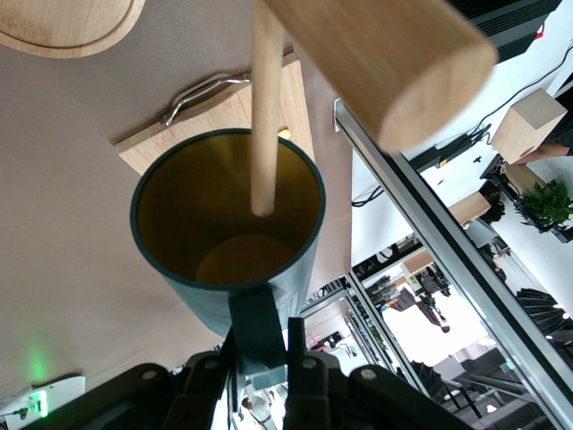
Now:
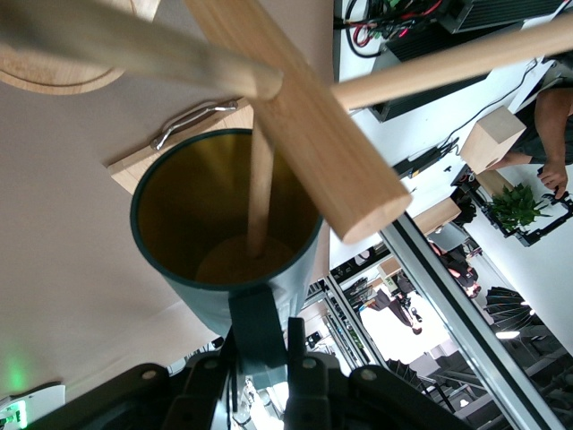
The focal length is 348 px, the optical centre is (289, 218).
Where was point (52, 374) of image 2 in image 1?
[72, 366]
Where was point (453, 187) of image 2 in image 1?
[482, 180]
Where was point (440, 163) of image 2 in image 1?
[469, 153]
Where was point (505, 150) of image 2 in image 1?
[542, 138]
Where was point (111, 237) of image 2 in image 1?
[123, 224]
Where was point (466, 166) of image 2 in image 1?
[498, 156]
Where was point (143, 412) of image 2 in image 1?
on the gripper
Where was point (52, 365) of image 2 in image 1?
[71, 356]
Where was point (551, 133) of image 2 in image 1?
out of view
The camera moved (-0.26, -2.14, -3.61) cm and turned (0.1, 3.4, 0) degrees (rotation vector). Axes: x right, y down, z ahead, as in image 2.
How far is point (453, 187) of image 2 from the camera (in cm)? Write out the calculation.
Match in image 1: (482, 180)
Lens distortion: small
Corrected for the turn = (482, 180) rotated by (-0.1, -3.4, 0) degrees = (456, 182)
Disparity in y = 182 - 187 = -5 px, too small to triangulate
Depth: about 158.8 cm
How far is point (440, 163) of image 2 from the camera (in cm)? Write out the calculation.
Match in image 1: (469, 153)
Lens distortion: small
Corrected for the turn = (469, 153) rotated by (-0.1, -3.4, 0) degrees = (444, 155)
Disparity in y = 155 - 163 = -8 px, too small to triangulate
Depth: about 116.4 cm
